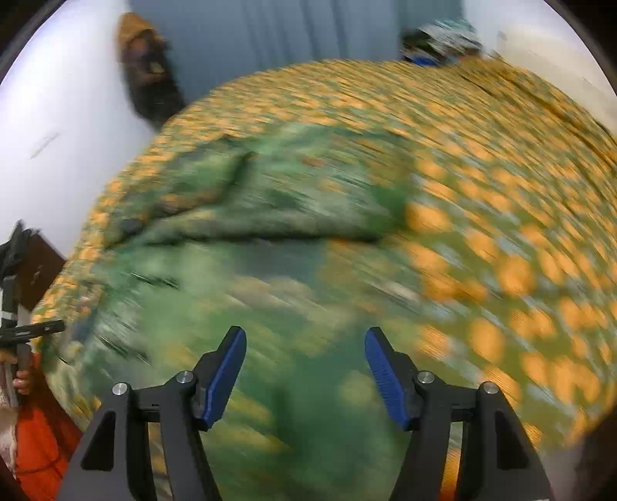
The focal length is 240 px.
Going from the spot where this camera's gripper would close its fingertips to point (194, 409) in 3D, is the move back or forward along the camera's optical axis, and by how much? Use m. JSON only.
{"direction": "back", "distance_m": 0.068}

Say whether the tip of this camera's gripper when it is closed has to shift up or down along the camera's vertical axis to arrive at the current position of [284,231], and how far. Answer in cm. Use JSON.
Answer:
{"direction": "up", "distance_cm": 7.3}

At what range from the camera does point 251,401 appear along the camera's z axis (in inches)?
5.77

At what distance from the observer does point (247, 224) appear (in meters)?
0.25

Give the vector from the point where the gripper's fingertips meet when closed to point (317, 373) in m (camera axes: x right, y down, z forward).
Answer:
(0.008, 0.037, 0.023)

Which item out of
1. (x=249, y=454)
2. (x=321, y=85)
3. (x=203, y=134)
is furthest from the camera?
(x=321, y=85)

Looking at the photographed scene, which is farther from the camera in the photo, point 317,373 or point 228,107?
point 228,107

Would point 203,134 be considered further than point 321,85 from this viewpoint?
No

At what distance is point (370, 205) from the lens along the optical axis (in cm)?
23.1

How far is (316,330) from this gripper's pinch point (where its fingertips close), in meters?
0.04

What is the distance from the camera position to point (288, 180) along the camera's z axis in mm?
277

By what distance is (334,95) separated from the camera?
2.062 ft

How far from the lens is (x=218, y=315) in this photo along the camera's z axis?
0.20 meters

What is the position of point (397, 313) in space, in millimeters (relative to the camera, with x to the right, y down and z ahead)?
(72, 36, 171)

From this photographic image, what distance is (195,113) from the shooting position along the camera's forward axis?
32.10 inches

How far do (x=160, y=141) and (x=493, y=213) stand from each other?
3.379 feet

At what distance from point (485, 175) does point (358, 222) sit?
0.957 ft

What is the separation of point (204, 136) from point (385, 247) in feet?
2.15

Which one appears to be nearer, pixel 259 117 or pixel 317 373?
pixel 317 373

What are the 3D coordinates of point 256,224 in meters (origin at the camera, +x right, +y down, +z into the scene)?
(-0.052, -0.045, 0.248)

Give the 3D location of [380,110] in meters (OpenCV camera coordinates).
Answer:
(0.203, -0.415, 0.507)

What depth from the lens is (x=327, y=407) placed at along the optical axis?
137 millimetres

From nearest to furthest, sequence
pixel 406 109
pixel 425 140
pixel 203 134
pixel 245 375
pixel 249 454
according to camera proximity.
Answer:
pixel 249 454
pixel 245 375
pixel 425 140
pixel 406 109
pixel 203 134

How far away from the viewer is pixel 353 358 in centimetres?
15.4

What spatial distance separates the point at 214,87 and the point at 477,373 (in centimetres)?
281.8

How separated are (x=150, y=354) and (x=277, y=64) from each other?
246.9 cm

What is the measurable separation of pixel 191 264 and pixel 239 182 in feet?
0.45
